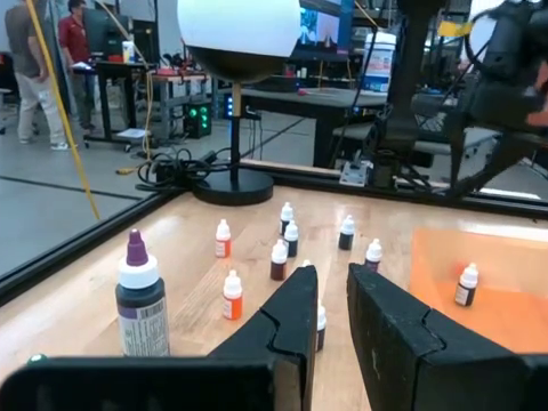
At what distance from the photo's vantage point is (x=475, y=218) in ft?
2.157

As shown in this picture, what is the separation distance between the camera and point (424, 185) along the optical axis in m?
0.741

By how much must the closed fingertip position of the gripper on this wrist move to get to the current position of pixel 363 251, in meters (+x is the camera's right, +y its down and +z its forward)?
(0.110, 0.045, 0.404)

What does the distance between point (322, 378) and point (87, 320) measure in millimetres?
227

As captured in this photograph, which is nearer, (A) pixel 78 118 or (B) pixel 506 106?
(B) pixel 506 106

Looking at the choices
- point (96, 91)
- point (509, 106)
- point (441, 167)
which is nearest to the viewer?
point (509, 106)

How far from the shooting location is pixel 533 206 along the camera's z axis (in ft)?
2.241

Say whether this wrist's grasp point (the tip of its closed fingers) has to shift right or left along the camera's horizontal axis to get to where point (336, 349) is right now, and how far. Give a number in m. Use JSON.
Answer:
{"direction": "right", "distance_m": 0.040}

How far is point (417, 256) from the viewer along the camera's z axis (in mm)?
391

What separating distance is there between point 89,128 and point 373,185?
184.06 inches

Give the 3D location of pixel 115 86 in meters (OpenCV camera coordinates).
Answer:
(-1.891, -1.432, 4.543)

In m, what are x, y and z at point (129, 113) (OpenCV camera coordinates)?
(-1.691, -1.080, 4.445)

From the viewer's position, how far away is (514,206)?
0.680m

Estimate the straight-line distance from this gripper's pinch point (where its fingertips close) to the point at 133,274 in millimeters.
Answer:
196

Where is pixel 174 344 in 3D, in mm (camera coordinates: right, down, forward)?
(-88, 123, 331)

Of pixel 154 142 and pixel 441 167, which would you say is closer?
pixel 441 167

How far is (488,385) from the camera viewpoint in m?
0.039

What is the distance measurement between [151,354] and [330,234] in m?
0.337

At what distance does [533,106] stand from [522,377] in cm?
42.1

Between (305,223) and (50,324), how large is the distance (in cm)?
36.6

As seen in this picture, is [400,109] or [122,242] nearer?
[122,242]

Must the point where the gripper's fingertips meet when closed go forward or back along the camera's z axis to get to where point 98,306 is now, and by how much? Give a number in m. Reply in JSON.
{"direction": "forward", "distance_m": 0.269}

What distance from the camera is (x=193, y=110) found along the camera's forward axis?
473.6 centimetres

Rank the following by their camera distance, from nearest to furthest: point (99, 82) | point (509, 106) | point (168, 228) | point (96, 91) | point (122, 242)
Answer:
1. point (509, 106)
2. point (122, 242)
3. point (168, 228)
4. point (99, 82)
5. point (96, 91)

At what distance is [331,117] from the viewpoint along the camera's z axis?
1132 mm

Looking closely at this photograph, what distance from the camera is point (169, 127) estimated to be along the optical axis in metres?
4.519
